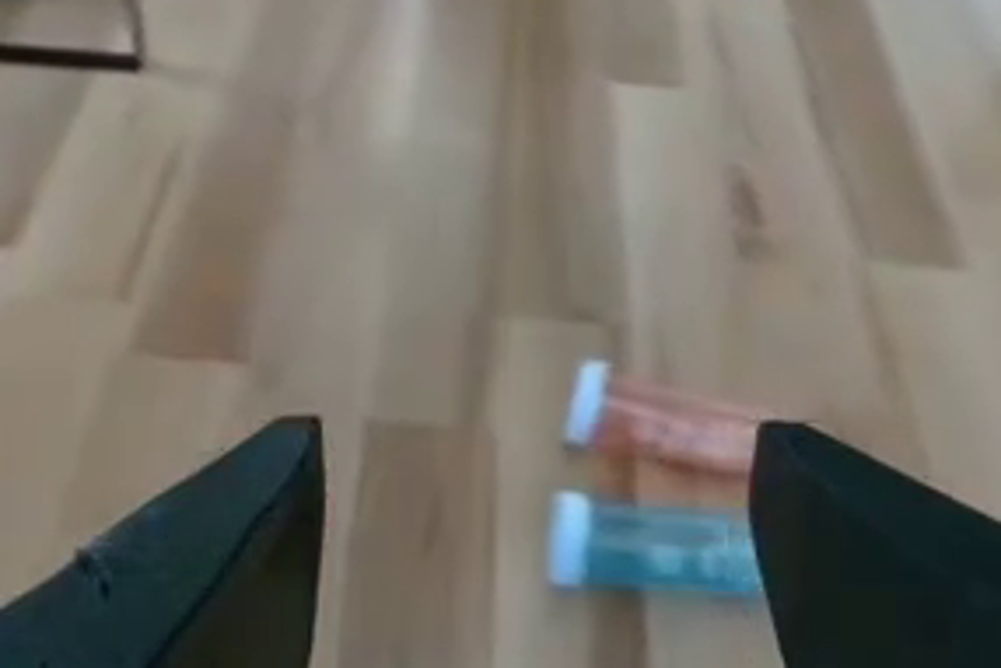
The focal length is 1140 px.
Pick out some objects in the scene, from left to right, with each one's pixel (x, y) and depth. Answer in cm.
light blue bottle: [596, 543], 32.0 cm
pink bottle: [610, 414], 37.3 cm

